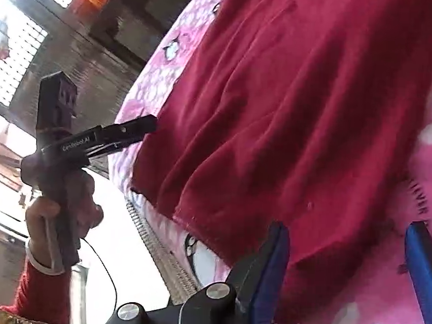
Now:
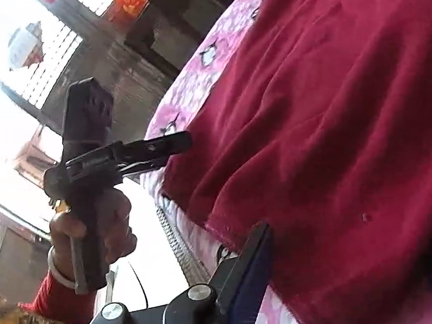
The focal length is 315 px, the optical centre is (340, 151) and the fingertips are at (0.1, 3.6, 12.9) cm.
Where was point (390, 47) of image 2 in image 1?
[336, 48]
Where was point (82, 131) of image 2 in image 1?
[53, 121]
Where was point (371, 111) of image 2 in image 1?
[316, 110]
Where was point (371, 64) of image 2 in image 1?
[318, 64]
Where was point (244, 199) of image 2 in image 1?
[206, 192]
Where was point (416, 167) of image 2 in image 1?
[354, 161]
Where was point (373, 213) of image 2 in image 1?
[315, 202]
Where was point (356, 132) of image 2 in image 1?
[302, 129]
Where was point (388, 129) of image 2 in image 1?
[331, 126]
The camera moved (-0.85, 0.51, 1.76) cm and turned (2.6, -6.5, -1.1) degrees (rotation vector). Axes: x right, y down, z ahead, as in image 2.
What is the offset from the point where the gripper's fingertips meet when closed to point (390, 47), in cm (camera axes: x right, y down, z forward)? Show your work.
In image 1: (336, 48)
Lens distortion: too large to triangulate
Estimated depth ~ 15.0 cm
Right of the camera ~ 2.5 cm
Down from the camera ~ -5.2 cm
From the fingertips = (right, down, depth) - fingertips = (2.5, -5.2, 15.0) - (0.1, 3.6, 12.9) = (2.4, -8.8, 2.1) cm
Would the fingertips close on that exact spot? no
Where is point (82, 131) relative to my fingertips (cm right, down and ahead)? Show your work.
In image 1: (53, 121)
Lens distortion: too large to triangulate
Estimated depth ~ 20.3 cm
Right of the camera ~ -22.2 cm
Down from the camera ~ -1.7 cm
From the fingertips = (right, down, depth) - fingertips = (-22.2, -1.7, 20.3) - (0.1, 3.6, 12.9) = (-22.3, -5.3, 7.4) cm
Would the fingertips close on that exact spot? no
